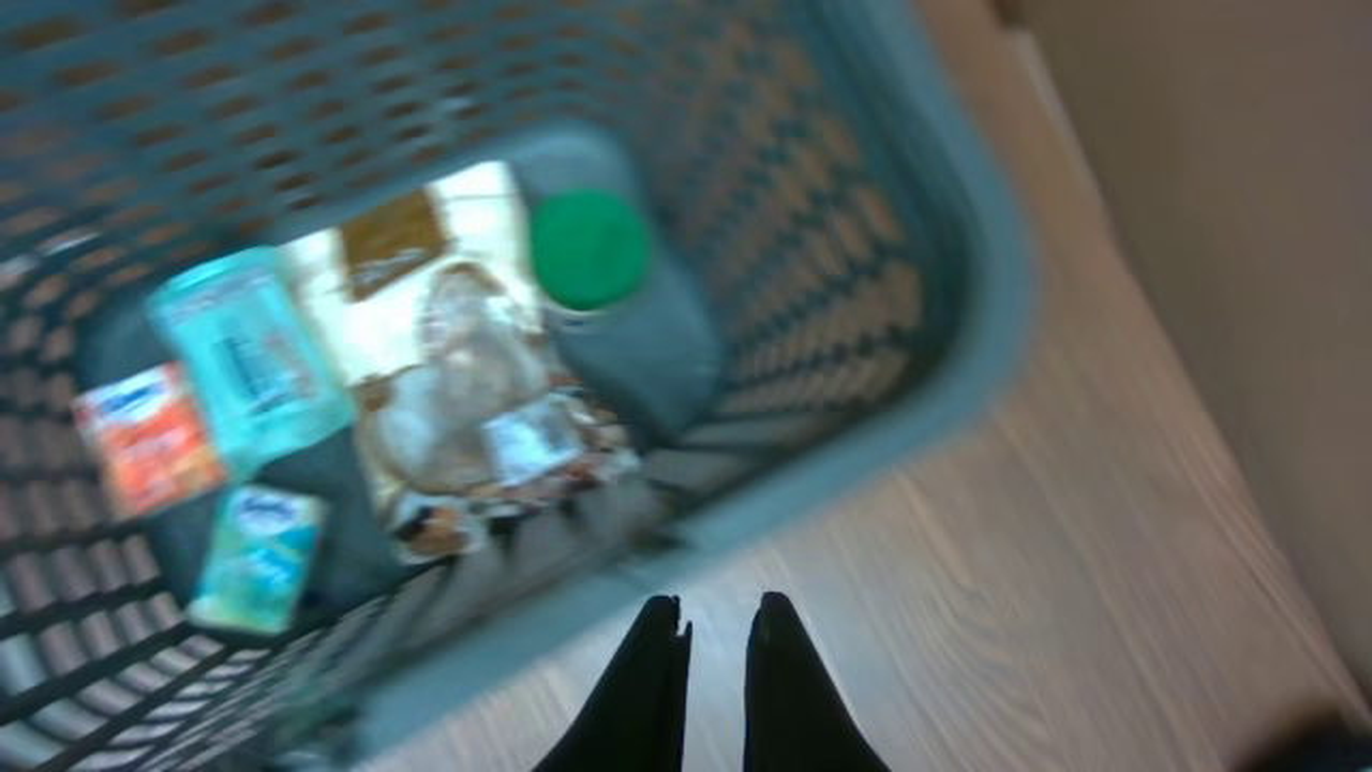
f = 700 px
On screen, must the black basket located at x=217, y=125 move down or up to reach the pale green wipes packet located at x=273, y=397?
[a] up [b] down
b
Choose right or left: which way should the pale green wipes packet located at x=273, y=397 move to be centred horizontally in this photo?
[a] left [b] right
b
